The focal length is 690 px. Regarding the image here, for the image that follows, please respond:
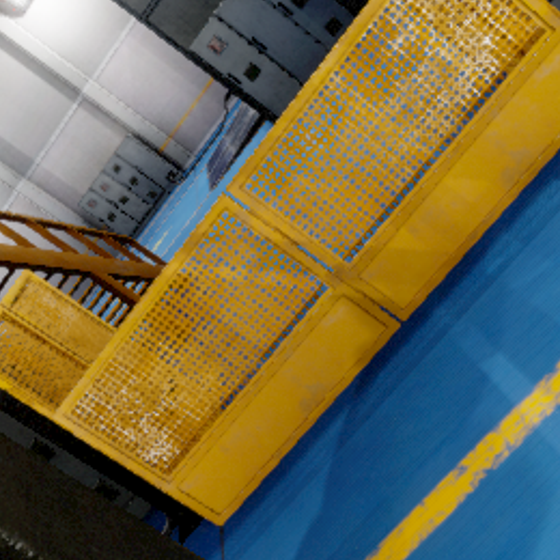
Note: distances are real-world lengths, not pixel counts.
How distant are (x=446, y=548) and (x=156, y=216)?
1892 centimetres

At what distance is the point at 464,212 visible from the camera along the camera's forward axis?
4606 mm

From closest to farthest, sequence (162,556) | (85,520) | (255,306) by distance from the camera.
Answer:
1. (85,520)
2. (162,556)
3. (255,306)

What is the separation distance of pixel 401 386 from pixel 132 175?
1843 centimetres

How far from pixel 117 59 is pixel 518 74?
18691 mm

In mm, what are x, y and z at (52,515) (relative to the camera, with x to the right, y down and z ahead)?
(-296, 302, 860)

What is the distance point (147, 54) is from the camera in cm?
2098

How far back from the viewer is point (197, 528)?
5.42m

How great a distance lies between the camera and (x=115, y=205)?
21.7 metres

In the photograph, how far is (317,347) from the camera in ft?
15.7

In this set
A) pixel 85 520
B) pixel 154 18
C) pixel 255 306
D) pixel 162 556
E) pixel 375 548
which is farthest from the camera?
pixel 154 18

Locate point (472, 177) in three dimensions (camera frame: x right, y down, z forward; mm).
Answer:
(1170, -653, 4542)

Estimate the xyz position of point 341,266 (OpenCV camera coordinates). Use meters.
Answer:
(0.36, -0.10, 4.59)

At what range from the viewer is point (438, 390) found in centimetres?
401

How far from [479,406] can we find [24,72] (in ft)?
67.3

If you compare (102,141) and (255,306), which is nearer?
(255,306)

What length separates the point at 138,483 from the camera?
5.35 m

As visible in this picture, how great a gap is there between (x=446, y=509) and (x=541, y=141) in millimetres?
2388

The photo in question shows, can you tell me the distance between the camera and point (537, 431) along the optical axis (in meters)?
3.26

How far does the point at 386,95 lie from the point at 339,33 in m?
8.06

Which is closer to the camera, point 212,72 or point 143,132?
point 212,72

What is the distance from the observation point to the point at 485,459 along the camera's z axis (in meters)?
3.40

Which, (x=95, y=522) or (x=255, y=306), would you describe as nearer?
(x=95, y=522)
